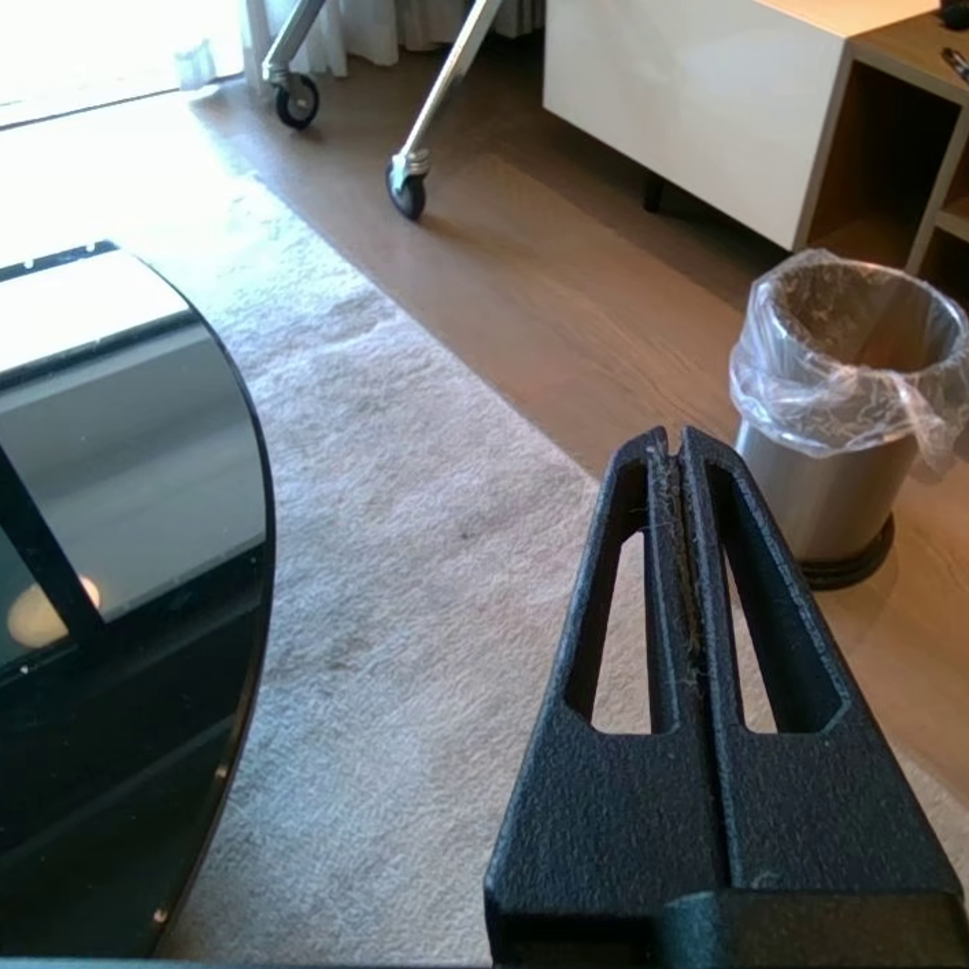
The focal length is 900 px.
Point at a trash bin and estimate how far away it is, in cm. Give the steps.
Location: (886, 388)
Edge pixels: (731, 391), (950, 458)
Apparent size = sqrt((950 - 731)**2 + (458 - 391)**2) = 229 px
Physical size ~ 21.0 cm
Distance from the camera = focal length * physical size / apparent size = 900 * 21.0 / 229 = 82.5 cm
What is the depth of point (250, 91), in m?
1.810
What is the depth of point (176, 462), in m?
0.486
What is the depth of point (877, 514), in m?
0.978
